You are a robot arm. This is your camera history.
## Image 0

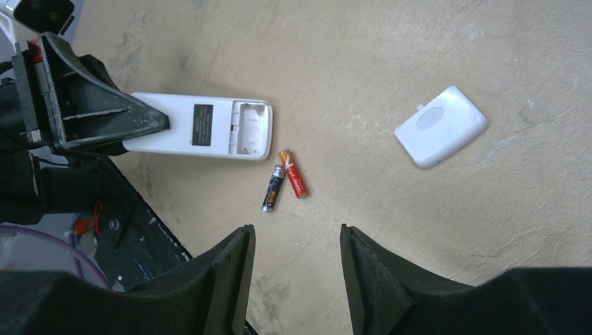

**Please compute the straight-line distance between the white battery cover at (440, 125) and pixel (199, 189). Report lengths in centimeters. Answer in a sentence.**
The estimated distance from pixel (199, 189) to the white battery cover at (440, 125) is 24.7 cm.

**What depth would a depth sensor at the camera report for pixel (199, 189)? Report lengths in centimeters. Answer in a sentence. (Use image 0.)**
From where the picture was taken, pixel (199, 189) is about 33.0 cm away.

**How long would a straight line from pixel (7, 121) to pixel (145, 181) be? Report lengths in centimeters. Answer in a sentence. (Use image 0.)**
Between pixel (7, 121) and pixel (145, 181), the distance is 15.4 cm.

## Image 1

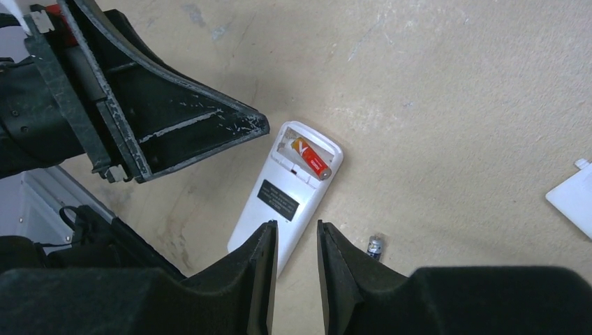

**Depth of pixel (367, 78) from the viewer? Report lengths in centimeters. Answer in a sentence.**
In camera coordinates, pixel (367, 78) has a depth of 21.5 cm.

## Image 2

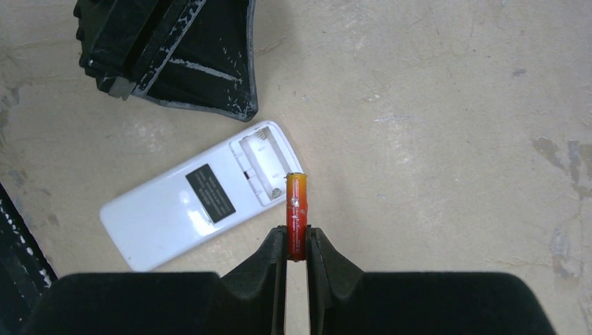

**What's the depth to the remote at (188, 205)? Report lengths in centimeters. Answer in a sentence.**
From the lens, the remote at (188, 205) is about 19.8 cm away.

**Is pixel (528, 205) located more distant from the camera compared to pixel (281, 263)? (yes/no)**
Yes.

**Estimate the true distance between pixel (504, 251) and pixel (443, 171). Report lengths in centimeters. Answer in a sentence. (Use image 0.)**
Taking depth into account, pixel (504, 251) and pixel (443, 171) are 5.8 cm apart.

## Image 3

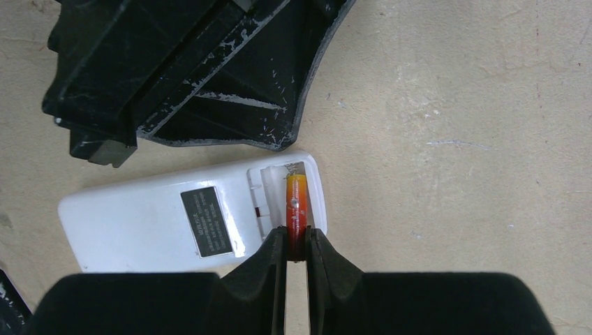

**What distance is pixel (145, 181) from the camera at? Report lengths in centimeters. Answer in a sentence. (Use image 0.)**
From the look of it, pixel (145, 181) is 38.9 cm from the camera.

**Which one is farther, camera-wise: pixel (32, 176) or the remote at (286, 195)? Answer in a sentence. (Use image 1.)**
Of pixel (32, 176) and the remote at (286, 195), the one farther from the camera is pixel (32, 176).

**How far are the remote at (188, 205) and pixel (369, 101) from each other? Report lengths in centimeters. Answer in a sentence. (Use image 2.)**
The real-world distance between the remote at (188, 205) and pixel (369, 101) is approximately 14.3 cm.

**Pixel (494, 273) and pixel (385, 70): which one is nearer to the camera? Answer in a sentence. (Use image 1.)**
In the depth comparison of pixel (494, 273) and pixel (385, 70), the closer one is pixel (494, 273).

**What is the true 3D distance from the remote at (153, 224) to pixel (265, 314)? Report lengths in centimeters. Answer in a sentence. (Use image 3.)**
In the real scene, the remote at (153, 224) and pixel (265, 314) are separated by 12.1 cm, point to point.

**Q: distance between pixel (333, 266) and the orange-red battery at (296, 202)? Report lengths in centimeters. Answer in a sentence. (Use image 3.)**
A string stretched from pixel (333, 266) to the orange-red battery at (296, 202) would measure 6.2 cm.

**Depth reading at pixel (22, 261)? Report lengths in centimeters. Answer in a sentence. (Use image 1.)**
From where the picture was taken, pixel (22, 261) is about 27.6 cm away.

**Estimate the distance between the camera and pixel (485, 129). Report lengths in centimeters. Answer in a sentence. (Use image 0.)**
The estimated depth of pixel (485, 129) from the camera is 18.7 cm.

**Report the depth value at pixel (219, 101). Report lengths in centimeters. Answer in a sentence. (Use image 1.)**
The camera sees pixel (219, 101) at a depth of 18.4 cm.

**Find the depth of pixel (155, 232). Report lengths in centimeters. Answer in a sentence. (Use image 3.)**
From the lens, pixel (155, 232) is about 15.3 cm away.

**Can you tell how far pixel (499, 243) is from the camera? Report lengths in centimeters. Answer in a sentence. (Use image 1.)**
Seen from the camera, pixel (499, 243) lies at a depth of 18.0 cm.

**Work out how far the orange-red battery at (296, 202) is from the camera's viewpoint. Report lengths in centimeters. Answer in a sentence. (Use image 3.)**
Along the camera's viewing axis, the orange-red battery at (296, 202) is 14.6 cm out.

